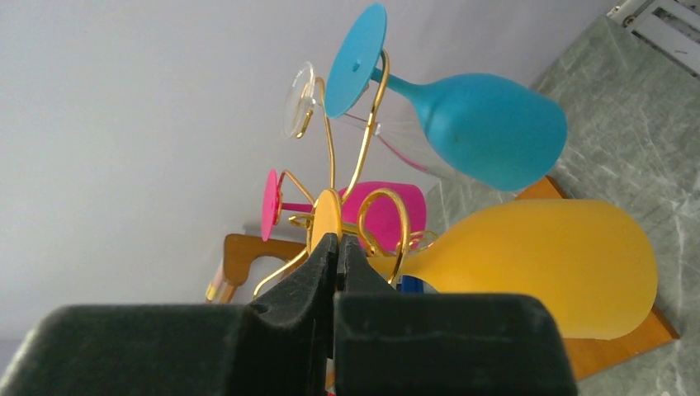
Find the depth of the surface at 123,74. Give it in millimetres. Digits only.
416

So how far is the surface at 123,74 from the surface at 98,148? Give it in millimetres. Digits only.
131

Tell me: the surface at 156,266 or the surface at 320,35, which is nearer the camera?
surface at 320,35

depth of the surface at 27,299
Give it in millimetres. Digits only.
730

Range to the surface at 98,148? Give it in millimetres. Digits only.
487

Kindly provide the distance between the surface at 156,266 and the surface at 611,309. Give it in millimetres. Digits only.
762

